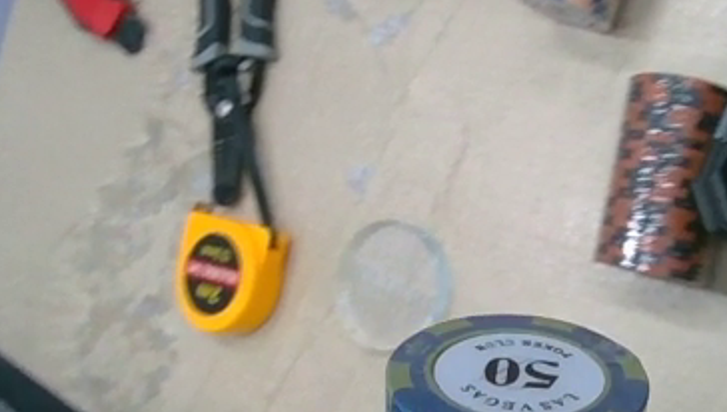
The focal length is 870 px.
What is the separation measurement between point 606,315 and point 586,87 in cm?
9.2

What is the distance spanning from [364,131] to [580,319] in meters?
0.144

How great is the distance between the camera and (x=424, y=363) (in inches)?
5.06

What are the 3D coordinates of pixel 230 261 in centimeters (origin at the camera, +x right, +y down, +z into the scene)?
(-6.1, 2.7, 43.1)

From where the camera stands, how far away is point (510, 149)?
14.22 inches

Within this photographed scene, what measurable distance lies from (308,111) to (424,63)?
71 mm

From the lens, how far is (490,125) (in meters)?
0.370

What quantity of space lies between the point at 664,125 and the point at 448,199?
121 millimetres

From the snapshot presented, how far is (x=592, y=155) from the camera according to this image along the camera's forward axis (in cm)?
33.6

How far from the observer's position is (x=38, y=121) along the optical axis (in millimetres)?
597

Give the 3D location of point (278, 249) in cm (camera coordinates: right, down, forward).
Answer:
(-3.8, 2.1, 42.8)

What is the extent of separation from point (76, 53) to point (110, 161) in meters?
0.083

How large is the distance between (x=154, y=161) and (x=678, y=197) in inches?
12.77

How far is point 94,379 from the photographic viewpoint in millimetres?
522

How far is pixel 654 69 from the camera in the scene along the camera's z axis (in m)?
0.324

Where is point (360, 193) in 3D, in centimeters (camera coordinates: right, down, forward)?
(0.0, -0.6, 41.2)

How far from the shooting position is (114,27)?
0.540 metres

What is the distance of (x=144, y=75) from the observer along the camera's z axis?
53.3 centimetres
